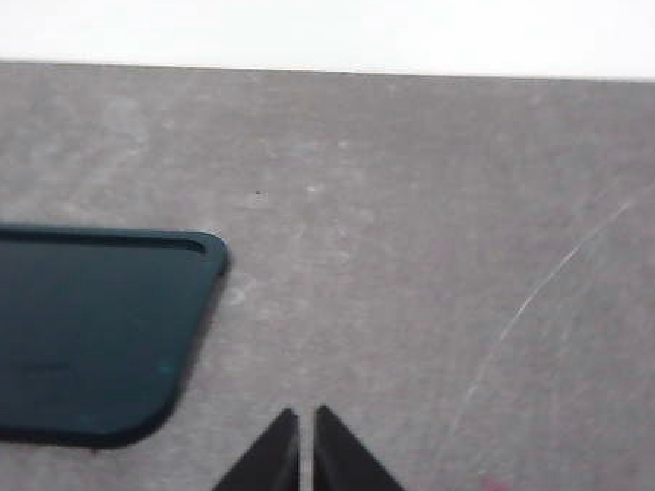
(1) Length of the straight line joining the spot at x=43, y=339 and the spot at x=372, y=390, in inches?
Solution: 6.3
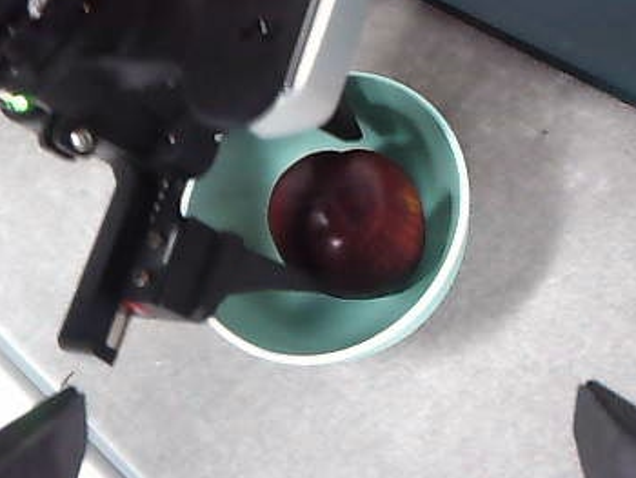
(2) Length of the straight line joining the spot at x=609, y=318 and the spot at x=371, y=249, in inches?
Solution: 3.9
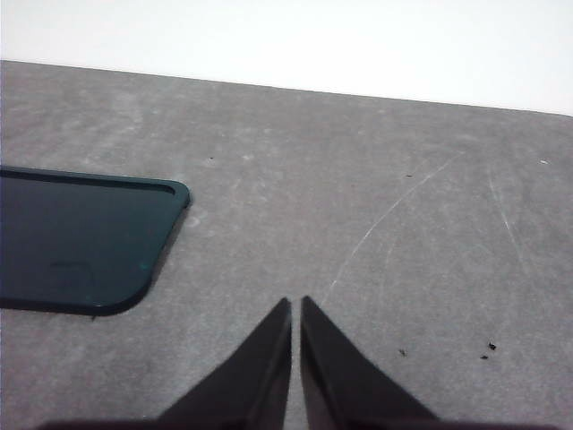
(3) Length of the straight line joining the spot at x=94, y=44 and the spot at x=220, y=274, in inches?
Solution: 21.8
